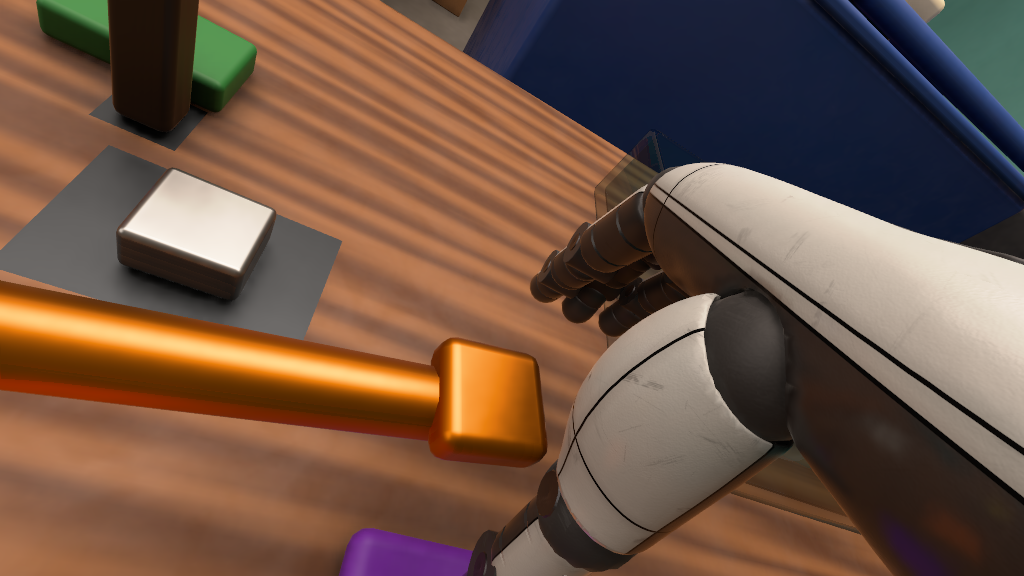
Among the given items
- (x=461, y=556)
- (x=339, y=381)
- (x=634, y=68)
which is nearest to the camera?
(x=339, y=381)

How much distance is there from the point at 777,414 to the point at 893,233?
0.129 ft

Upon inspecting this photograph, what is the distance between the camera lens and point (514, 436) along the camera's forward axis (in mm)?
133

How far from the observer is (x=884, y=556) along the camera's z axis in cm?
7.3

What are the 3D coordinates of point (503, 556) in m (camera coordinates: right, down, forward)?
(-0.003, 0.083, 0.149)

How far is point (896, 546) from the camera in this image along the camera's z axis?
70 mm

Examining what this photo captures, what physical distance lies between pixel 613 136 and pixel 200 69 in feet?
2.320

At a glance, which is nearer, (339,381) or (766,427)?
(766,427)

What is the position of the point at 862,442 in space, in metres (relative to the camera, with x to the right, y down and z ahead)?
(0.053, 0.023, 0.073)

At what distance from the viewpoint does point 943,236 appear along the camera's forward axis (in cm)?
101.4

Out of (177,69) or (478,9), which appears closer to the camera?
(177,69)

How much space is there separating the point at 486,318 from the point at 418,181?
125mm

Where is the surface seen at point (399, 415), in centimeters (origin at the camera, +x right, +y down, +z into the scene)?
(-3.0, 3.4, 12.7)

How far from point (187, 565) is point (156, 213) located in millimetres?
153

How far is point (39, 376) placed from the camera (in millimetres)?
94

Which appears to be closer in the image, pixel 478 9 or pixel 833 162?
pixel 833 162

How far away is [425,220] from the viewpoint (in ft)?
1.169

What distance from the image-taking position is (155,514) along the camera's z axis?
188 millimetres

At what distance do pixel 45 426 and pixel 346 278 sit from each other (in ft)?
0.480

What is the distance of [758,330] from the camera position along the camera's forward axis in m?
0.093

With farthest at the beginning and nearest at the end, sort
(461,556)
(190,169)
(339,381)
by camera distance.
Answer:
(190,169) > (461,556) > (339,381)

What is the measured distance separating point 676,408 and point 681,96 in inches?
32.65

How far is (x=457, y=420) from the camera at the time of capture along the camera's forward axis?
0.417ft
